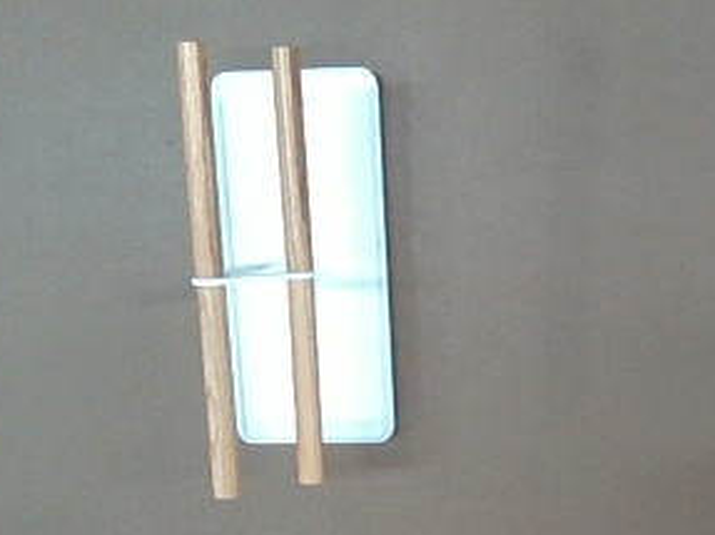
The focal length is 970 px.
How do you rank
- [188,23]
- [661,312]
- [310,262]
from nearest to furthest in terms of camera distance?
1. [310,262]
2. [661,312]
3. [188,23]

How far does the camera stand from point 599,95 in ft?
2.021

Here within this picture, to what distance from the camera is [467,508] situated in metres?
0.646

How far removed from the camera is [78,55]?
2.254 feet

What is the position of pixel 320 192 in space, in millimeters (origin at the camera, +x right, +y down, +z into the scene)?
(-22, -47, 649)

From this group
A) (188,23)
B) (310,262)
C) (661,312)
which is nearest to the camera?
(310,262)

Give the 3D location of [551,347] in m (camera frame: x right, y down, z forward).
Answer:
(0.128, 0.052, 0.629)

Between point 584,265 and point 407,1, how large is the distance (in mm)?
200

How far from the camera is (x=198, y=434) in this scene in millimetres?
684

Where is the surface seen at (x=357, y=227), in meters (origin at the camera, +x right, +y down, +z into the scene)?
(0.001, -0.025, 0.644)

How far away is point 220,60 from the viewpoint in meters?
0.667

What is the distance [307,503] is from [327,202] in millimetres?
206

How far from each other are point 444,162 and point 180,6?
19.5cm

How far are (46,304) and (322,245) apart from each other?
0.650ft

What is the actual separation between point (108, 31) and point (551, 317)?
1.115 ft

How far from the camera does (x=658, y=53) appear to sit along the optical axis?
23.89 inches

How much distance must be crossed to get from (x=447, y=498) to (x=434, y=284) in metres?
0.146

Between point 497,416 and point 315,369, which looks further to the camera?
point 497,416

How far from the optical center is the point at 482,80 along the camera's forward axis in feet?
2.072

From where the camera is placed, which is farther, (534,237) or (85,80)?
(85,80)

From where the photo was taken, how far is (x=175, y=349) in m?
0.684

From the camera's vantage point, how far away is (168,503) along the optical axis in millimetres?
691

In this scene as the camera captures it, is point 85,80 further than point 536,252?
Yes
